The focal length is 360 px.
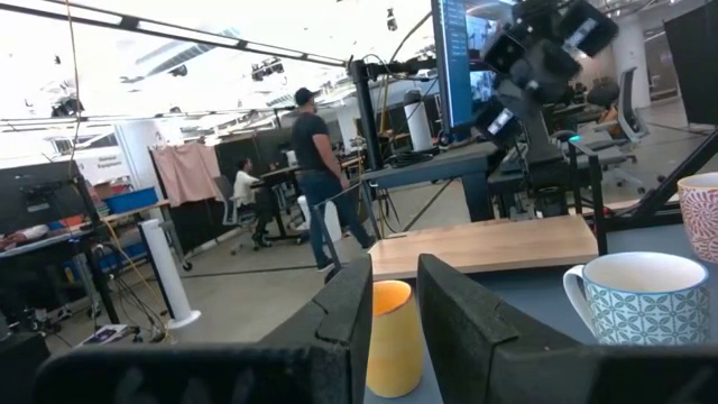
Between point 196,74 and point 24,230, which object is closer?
point 24,230

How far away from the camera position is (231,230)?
4286 mm

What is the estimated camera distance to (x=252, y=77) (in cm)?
481.3

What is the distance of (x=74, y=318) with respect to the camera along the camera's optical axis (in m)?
3.164

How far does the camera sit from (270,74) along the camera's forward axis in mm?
4835

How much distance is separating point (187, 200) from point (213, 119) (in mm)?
1479

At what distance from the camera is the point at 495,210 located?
797 mm

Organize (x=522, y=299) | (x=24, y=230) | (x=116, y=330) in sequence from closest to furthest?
(x=522, y=299)
(x=24, y=230)
(x=116, y=330)

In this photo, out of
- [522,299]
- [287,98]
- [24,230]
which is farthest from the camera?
[287,98]

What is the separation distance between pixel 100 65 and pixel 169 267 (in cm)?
278.1

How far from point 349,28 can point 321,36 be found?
13.79 inches

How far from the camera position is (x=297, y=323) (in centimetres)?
6.4

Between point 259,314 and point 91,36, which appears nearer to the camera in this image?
point 259,314

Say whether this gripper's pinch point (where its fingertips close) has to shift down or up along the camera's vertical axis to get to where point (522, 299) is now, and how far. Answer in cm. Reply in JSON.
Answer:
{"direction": "down", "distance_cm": 10.4}

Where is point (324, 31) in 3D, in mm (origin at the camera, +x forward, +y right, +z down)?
(4320, -447, -2068)

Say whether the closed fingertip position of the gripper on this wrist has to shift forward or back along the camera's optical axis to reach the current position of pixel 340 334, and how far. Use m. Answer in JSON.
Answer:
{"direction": "back", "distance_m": 0.049}

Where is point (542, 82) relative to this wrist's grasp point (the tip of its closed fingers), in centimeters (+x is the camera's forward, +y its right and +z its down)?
(31.9, 20.4, -16.5)

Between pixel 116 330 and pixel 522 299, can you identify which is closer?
pixel 522 299

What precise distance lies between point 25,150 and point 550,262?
484.5cm

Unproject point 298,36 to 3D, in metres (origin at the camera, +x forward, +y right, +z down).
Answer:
(4.269, -0.746, -1.991)

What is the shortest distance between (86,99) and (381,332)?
4.898 m

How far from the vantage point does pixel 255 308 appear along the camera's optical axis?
255.3 centimetres

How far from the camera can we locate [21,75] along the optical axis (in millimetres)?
3503

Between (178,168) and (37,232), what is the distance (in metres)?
1.847

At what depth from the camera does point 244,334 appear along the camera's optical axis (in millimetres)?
2224

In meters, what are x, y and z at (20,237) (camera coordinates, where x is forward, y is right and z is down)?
(1.942, -1.845, 0.174)

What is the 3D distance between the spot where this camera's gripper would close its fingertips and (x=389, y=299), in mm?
313
